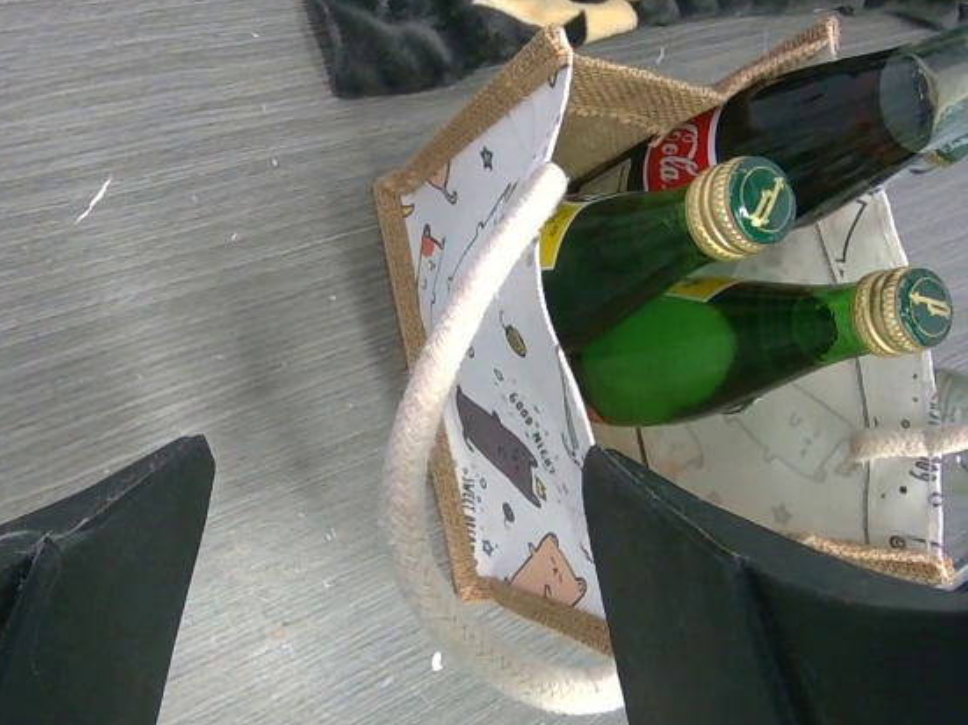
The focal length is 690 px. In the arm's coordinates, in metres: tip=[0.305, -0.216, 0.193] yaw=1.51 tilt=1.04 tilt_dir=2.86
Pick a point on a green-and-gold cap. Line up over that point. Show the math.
Green-and-gold cap: at (740, 202)
Where the gripper would land: (396, 455)
Gap right in the picture ≈ 0.096 m
Gap up in the picture ≈ 0.070 m
Picture right, in the arm's axes = (cos(yaw), sin(yaw)) = (cos(1.51), sin(1.51)) = (0.061, 0.998)
Picture up, in the arm's axes = (-sin(yaw), cos(yaw)) = (-0.998, 0.061)
Move = gap right · picture right + gap up · picture up = 0.096 · (0.061, 0.998) + 0.070 · (-0.998, 0.061) = (-0.064, 0.100) m
Target = tip + move = (0.305, -0.216) + (-0.064, 0.100) = (0.241, -0.116) m
Length of the move = √((-0.064)² + 0.100²) = 0.119 m
Lined up before the move (within 0.02 m)? 0.119 ≥ 0.02, so no
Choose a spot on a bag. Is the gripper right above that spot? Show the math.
Bag: at (852, 488)
Where the gripper would land: (396, 455)
Gap right in the picture ≈ 0.221 m
Gap up in the picture ≈ -0.011 m
Picture right, in the arm's axes = (cos(yaw), sin(yaw)) = (cos(1.51), sin(1.51)) = (0.061, 0.998)
Picture up, in the arm's axes = (-sin(yaw), cos(yaw)) = (-0.998, 0.061)
Move = gap right · picture right + gap up · picture up = 0.221 · (0.061, 0.998) + (-0.011) · (-0.998, 0.061) = (0.024, 0.220) m
Target = tip + move = (0.305, -0.216) + (0.024, 0.220) = (0.329, 0.004) m
Length of the move = √(0.024² + 0.220²) = 0.221 m
Lined up (within 0.02 m)? 0.221 ≥ 0.02, so no
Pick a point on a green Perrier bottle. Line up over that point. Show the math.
Green Perrier bottle: at (708, 346)
Where the gripper would land: (396, 455)
Gap right in the picture ≈ 0.152 m
Gap up in the picture ≈ 0.044 m
Picture right, in the arm's axes = (cos(yaw), sin(yaw)) = (cos(1.51), sin(1.51)) = (0.061, 0.998)
Picture up, in the arm's axes = (-sin(yaw), cos(yaw)) = (-0.998, 0.061)
Move = gap right · picture right + gap up · picture up = 0.152 · (0.061, 0.998) + 0.044 · (-0.998, 0.061) = (-0.035, 0.154) m
Target = tip + move = (0.305, -0.216) + (-0.035, 0.154) = (0.270, -0.062) m
Length of the move = √((-0.035)² + 0.154²) = 0.158 m
Lined up before the move (within 0.02 m)? 0.158 ≥ 0.02, so no
